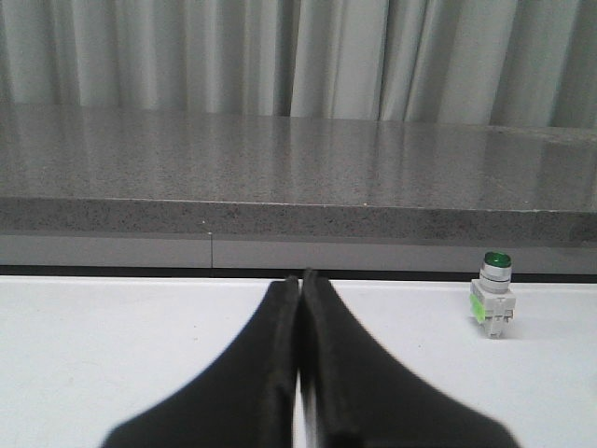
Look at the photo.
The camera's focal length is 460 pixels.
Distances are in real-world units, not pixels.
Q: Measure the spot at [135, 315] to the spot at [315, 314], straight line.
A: 0.408m.
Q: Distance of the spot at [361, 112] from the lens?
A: 1.116m.
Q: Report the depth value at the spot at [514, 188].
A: 0.615m.
